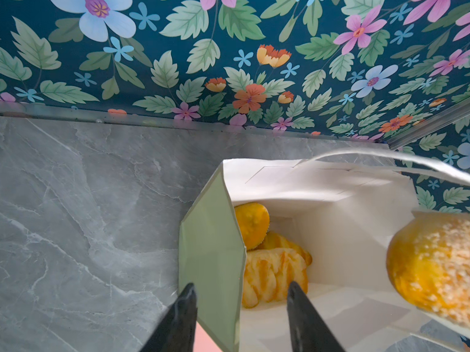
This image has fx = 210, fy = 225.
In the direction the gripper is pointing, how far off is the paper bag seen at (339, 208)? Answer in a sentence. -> In the pointing direction, the distance still to close between the jaws and the paper bag seen at (339, 208) is 184 mm.
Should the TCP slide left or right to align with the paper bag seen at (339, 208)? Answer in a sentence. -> Relative to the gripper, the paper bag seen at (339, 208) is on the right.
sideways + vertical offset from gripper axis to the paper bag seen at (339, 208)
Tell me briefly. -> Move the gripper 143 mm right and 84 mm down.
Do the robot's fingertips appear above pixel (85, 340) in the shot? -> Yes.
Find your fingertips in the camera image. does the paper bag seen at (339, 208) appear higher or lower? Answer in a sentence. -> In the camera image, the paper bag seen at (339, 208) appears higher than the fingertips.
